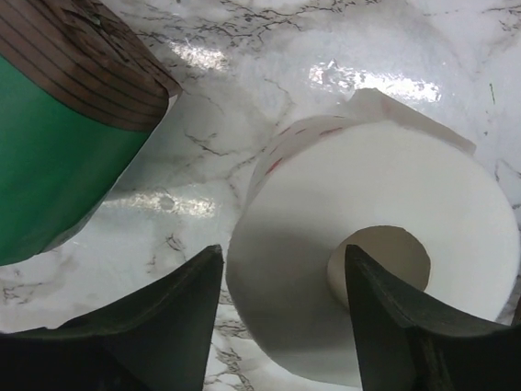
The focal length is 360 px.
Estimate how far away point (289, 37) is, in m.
0.215
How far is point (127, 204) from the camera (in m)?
0.236
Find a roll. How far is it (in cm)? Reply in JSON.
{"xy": [374, 167], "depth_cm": 12.2}
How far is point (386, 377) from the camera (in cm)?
8.2
